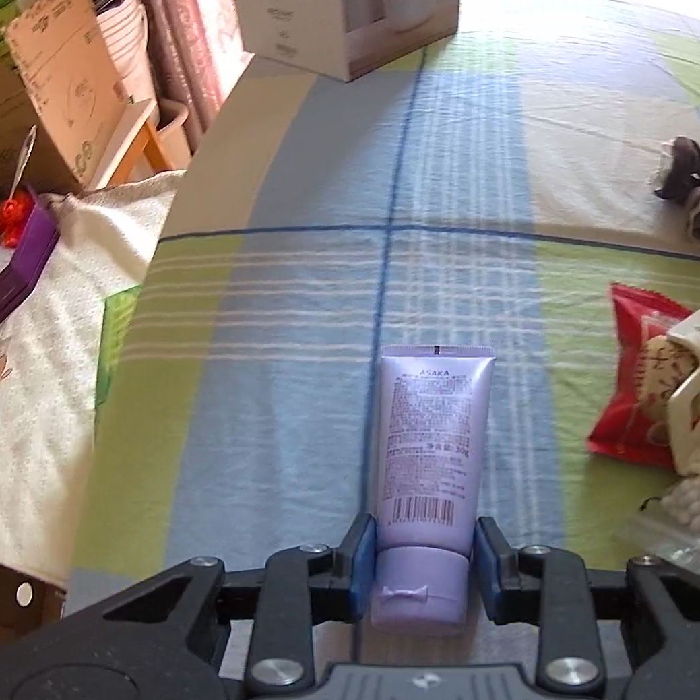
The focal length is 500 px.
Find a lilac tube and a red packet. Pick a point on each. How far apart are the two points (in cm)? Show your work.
Lilac tube: at (435, 442), depth ≈ 15.1 cm
Red packet: at (633, 375), depth ≈ 17.5 cm
Difference across the image ≈ 7.7 cm
Depth difference = 17.5 - 15.1 = 2.4 cm
Total distance = √(difference across the image² + depth difference²) = √(7.7² + 2.4²) = 8.1 cm
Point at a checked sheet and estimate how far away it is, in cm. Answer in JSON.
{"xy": [300, 354], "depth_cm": 20.1}
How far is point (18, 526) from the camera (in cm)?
42.2
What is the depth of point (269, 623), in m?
0.070
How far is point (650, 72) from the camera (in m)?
0.321
